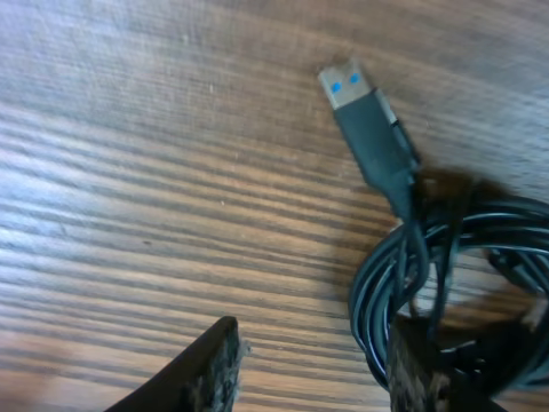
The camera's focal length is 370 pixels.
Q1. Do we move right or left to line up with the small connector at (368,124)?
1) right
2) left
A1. 1

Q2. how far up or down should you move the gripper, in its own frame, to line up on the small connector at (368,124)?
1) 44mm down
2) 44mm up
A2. 2

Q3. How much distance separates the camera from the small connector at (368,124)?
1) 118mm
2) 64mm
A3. 1

